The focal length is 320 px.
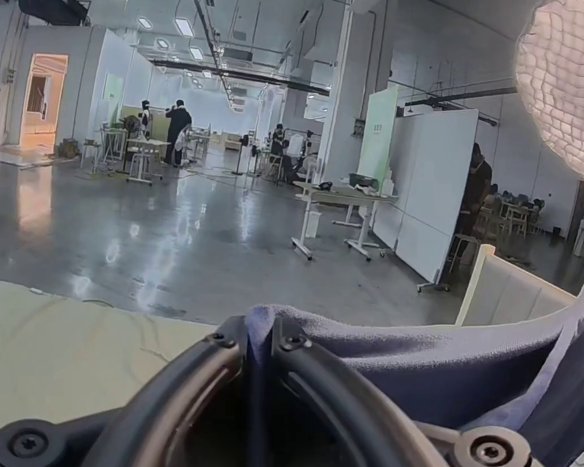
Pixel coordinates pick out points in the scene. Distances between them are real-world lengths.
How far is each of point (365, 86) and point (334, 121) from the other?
3.144 feet

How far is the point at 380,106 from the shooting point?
4170 mm

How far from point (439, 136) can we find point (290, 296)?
7.546 ft

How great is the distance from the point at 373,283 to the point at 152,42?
7.20 metres

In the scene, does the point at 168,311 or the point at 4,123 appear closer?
the point at 168,311

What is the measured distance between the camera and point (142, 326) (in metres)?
0.96

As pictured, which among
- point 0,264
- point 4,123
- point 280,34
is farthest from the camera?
point 280,34

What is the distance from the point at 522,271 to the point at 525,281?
5.5cm

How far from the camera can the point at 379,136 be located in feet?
13.61

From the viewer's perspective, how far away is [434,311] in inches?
100.94

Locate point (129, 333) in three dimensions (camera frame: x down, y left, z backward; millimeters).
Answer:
(330, 499, -901)

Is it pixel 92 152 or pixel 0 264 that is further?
pixel 92 152

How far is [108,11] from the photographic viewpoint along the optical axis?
5.26 metres

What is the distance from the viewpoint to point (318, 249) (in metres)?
3.71

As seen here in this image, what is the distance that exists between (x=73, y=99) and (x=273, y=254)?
575.2 cm

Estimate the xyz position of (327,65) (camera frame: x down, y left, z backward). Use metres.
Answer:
(-3.989, -0.915, -6.956)

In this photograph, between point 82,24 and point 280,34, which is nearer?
point 82,24

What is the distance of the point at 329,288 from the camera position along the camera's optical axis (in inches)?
107.82

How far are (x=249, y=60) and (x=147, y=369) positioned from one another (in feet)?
25.37

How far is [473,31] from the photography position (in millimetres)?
5793

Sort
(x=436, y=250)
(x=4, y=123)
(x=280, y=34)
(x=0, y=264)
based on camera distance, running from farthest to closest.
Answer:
(x=280, y=34) > (x=4, y=123) > (x=436, y=250) > (x=0, y=264)

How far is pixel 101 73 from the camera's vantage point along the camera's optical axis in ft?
17.78

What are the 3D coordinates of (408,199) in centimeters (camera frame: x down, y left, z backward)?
(-38.1, -141.7, -375.2)
